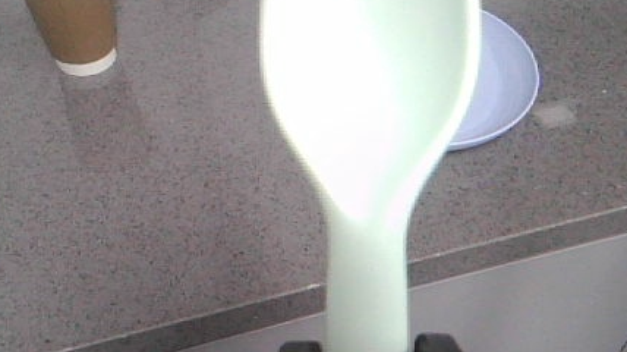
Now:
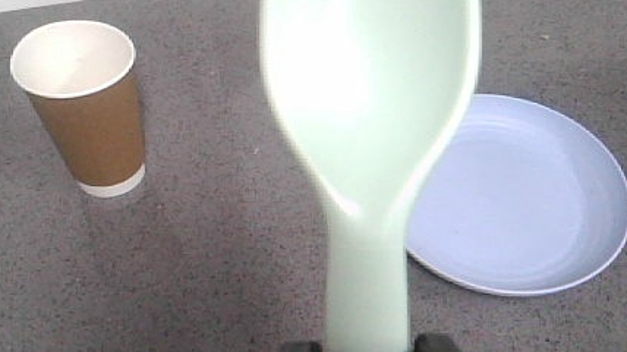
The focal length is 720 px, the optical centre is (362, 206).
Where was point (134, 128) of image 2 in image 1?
[104, 9]
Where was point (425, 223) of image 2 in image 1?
hidden
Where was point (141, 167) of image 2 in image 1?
[112, 51]
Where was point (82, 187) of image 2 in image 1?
[61, 66]
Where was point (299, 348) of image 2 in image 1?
on the gripper
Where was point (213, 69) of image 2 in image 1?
out of view
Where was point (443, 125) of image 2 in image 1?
moved
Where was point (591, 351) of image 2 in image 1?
[496, 195]
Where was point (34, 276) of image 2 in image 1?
[18, 134]
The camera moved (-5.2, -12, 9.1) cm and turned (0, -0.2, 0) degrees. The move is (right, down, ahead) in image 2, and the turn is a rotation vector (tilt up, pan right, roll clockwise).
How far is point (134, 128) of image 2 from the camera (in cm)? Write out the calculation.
Match in image 1: (104, 9)
Lens distortion: small
Corrected for the turn = (104, 9) rotated by (0, 0.2, 0) degrees = (107, 9)
Disparity in y = 9 - 128 = -119 px
Pixels from centre = 9 - 206 = -197 px
Depth = (focal length * move down - pixels from centre * move ahead) / disparity = (720 * (-12) - (-197) * 9.1) / (-119) = (-8640 - (-1792.7)) / (-119) = -6847.3 / (-119) = 57.5 cm
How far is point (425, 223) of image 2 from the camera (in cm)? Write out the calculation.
Match in image 1: hidden, so can't triangulate
Depth: about 61.1 cm
